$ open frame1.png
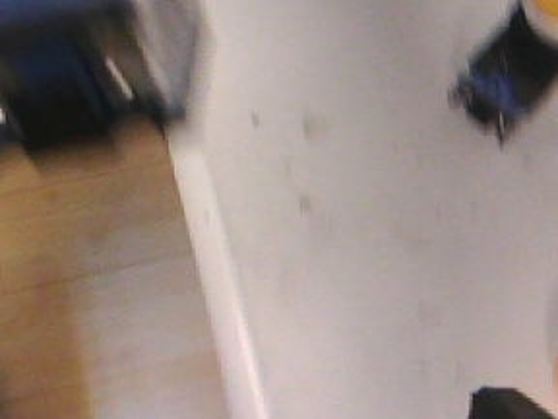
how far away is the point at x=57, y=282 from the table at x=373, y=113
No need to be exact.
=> 75 centimetres.
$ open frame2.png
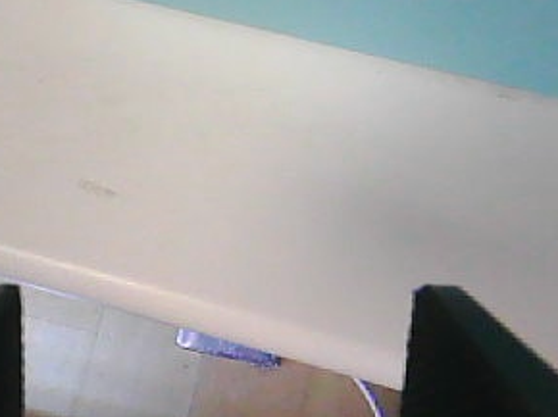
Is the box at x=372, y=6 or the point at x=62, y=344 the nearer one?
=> The box at x=372, y=6.
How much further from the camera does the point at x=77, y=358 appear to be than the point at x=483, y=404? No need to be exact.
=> 102 centimetres.
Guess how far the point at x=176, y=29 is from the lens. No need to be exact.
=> 37 centimetres.
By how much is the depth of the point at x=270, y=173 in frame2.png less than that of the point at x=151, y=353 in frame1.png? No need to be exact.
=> 70 centimetres.
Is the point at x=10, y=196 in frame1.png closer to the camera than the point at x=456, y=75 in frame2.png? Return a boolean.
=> False
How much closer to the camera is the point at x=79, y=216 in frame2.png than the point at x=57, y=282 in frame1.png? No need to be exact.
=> 72 centimetres.
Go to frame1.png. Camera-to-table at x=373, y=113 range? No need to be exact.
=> 38 centimetres.
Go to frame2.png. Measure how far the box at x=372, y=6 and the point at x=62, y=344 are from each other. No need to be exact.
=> 87 centimetres.
